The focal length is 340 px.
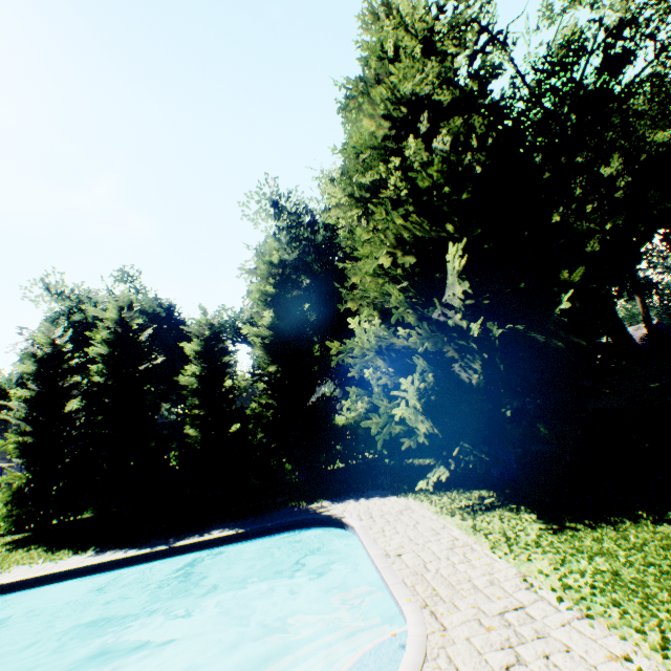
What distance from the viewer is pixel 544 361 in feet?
40.3

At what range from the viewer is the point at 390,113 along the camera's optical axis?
1495 centimetres

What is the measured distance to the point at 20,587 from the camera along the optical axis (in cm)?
1166

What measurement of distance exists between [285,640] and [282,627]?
2.17ft

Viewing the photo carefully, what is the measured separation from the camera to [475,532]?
9125 mm

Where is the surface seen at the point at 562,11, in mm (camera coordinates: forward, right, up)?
(10375, 7019, 10035)

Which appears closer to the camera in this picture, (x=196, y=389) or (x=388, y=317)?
(x=388, y=317)

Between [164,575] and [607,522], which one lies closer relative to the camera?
[607,522]

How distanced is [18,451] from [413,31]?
27.5 metres

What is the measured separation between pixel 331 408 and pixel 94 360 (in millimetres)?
27835

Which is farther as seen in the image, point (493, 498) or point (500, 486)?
point (500, 486)

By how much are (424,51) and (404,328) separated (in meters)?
13.3

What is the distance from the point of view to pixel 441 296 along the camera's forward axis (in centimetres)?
1409

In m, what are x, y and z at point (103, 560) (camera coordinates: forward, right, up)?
(12.16, -8.41, -8.15)

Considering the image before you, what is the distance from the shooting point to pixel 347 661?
5.44 m

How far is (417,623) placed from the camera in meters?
5.84

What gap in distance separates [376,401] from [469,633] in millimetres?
8162

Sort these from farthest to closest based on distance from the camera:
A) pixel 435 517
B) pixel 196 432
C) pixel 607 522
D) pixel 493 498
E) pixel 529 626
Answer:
pixel 196 432
pixel 493 498
pixel 435 517
pixel 607 522
pixel 529 626

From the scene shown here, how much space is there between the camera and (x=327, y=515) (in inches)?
511

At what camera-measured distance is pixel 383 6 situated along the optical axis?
17281 mm

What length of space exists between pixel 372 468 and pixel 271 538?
30.6 feet

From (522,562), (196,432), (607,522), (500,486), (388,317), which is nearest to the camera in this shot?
(522,562)

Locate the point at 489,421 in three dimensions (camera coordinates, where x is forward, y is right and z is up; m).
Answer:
(12.34, 5.65, -3.18)
